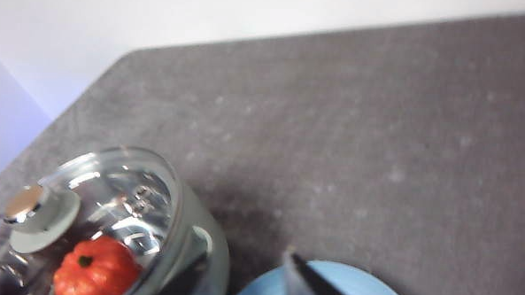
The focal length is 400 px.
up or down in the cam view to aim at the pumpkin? In the picture, down.
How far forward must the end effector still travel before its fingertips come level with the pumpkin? Approximately 21.5 cm.
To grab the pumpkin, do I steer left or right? The pumpkin? left.
